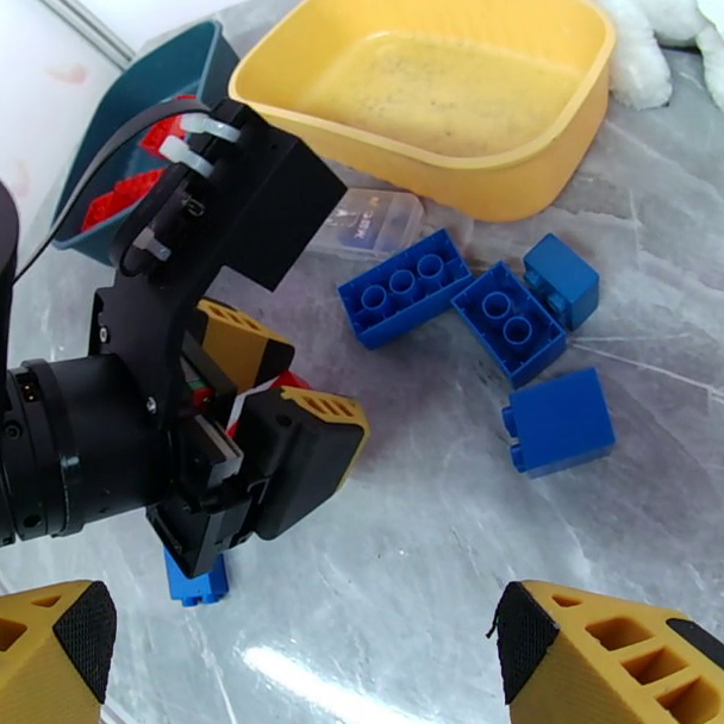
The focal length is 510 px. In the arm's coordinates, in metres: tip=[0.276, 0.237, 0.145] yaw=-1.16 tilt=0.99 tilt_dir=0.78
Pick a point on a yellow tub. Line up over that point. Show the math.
Yellow tub: at (468, 104)
Where the gripper would land: (458, 584)
Gap right in the picture ≈ 0.052 m
Gap up in the picture ≈ 0.272 m
Picture right, in the arm's axes = (cos(yaw), sin(yaw)) = (cos(-1.16), sin(-1.16)) = (0.399, -0.917)
Picture up, in the arm's axes = (-sin(yaw), cos(yaw)) = (0.917, 0.399)
Move = gap right × picture right + gap up × picture up = 0.052 × (0.399, -0.917) + 0.272 × (0.917, 0.399) = (0.270, 0.061) m
New position = tip + move = (0.276, 0.237) + (0.270, 0.061) = (0.546, 0.298) m
Length of the move = √(0.270² + 0.061²) = 0.277 m
Lined up to begin with (within 0.02 m)? 0.277 ≥ 0.02, so no
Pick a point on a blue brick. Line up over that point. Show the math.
Blue brick: at (412, 287)
Where the gripper would land: (458, 584)
Gap right in the picture ≈ -0.003 m
Gap up in the picture ≈ 0.136 m
Picture right, in the arm's axes = (cos(yaw), sin(yaw)) = (cos(-1.16), sin(-1.16)) = (0.399, -0.917)
Picture up, in the arm's axes = (-sin(yaw), cos(yaw)) = (0.917, 0.399)
Move = gap right × picture right + gap up × picture up = -0.003 × (0.399, -0.917) + 0.136 × (0.917, 0.399) = (0.124, 0.057) m
New position = tip + move = (0.276, 0.237) + (0.124, 0.057) = (0.400, 0.294) m
Length of the move = √(0.124² + 0.057²) = 0.136 m
Lined up to begin with (within 0.02 m)? 0.136 ≥ 0.02, so no
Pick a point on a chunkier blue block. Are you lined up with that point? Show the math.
Chunkier blue block: at (561, 420)
Where the gripper would land: (458, 584)
Gap right in the picture ≈ 0.053 m
Gap up in the picture ≈ 0.057 m
Picture right, in the arm's axes = (cos(yaw), sin(yaw)) = (cos(-1.16), sin(-1.16)) = (0.399, -0.917)
Picture up, in the arm's axes = (-sin(yaw), cos(yaw)) = (0.917, 0.399)
Move = gap right × picture right + gap up × picture up = 0.053 × (0.399, -0.917) + 0.057 × (0.917, 0.399) = (0.073, -0.026) m
New position = tip + move = (0.276, 0.237) + (0.073, -0.026) = (0.349, 0.211) m
Length of the move = √(0.073² + (-0.026)²) = 0.077 m
Lined up (within 0.02 m)? 0.077 ≥ 0.02, so no
